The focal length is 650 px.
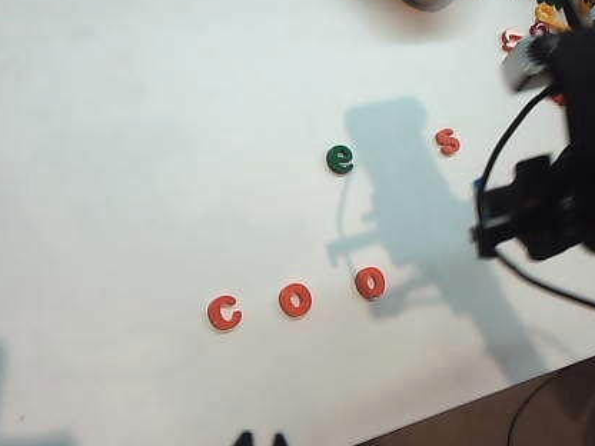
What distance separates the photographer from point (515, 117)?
62.0cm

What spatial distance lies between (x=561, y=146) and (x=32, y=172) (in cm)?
48.3

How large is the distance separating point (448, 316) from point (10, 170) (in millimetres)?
348

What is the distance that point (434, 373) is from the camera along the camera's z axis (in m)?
0.522

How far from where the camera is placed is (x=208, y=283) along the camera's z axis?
46.5 cm

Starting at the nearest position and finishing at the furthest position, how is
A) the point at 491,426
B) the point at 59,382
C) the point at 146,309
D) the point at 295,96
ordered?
1. the point at 59,382
2. the point at 146,309
3. the point at 295,96
4. the point at 491,426

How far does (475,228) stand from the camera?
1.118 ft

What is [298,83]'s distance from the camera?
532mm

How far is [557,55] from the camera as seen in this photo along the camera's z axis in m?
0.348

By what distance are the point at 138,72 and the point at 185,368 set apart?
0.216 meters

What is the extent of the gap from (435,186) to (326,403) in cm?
20.9

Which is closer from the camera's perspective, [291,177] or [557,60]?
[557,60]

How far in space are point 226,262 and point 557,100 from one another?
38.8 cm

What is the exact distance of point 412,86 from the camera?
22.79 inches

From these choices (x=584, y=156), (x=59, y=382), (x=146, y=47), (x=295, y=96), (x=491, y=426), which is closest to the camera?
(x=584, y=156)

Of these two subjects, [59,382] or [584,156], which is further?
[59,382]

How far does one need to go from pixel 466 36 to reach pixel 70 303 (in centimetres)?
43.3

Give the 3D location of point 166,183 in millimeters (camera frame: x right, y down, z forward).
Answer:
(-94, -28, 469)

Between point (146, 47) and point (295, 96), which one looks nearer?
point (146, 47)

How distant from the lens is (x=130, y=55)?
0.480 meters

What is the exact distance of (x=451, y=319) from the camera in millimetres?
540

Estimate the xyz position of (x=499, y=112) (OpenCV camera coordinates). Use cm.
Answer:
(19.5, -10.7, 61.5)

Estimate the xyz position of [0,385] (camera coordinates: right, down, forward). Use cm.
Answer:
(-17.7, 9.7, 40.2)
